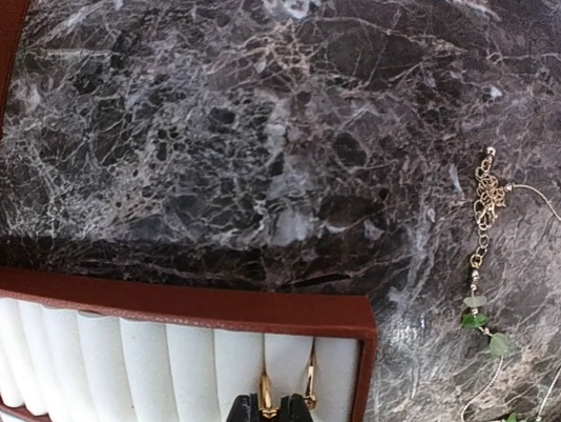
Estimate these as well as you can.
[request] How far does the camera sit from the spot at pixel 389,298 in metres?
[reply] About 0.108 m.
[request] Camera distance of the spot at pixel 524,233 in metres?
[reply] About 0.101 m.
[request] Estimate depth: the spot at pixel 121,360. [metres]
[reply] About 0.096 m.
